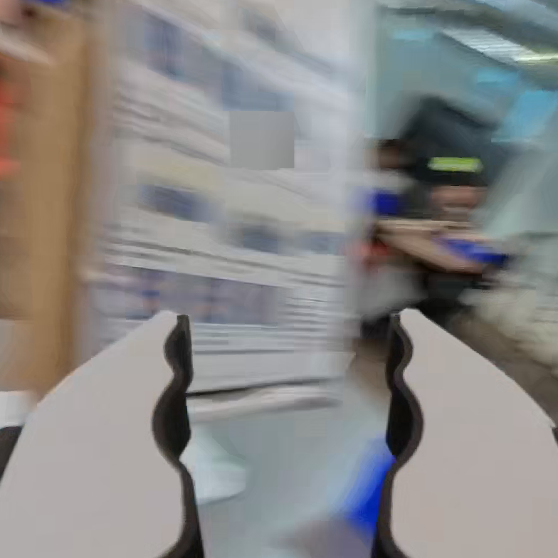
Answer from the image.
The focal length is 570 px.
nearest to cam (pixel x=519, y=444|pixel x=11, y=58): Pixel x=519, y=444
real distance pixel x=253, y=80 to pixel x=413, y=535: 40 cm
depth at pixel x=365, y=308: 366 cm
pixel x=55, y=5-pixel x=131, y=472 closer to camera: Pixel x=131, y=472
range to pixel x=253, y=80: 44 cm
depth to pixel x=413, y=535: 7 cm
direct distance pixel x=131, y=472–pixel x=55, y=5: 223 cm
